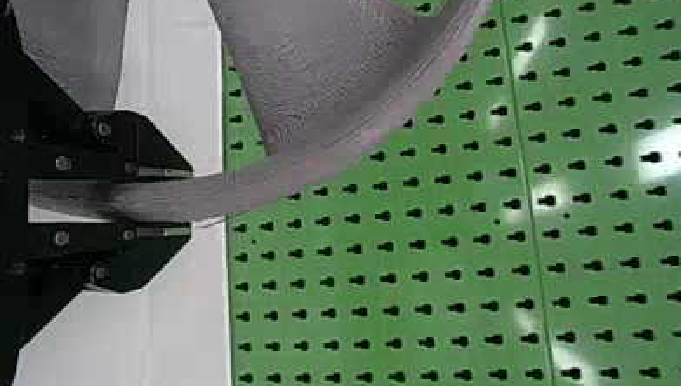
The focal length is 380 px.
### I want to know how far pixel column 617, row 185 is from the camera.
about 54.3 centimetres

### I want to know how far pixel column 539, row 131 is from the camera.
about 57.6 centimetres

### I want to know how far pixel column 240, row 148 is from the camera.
about 68.3 centimetres

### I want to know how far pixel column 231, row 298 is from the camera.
about 63.6 centimetres

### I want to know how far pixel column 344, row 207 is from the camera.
about 62.0 centimetres

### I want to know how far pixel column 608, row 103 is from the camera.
about 56.1 centimetres

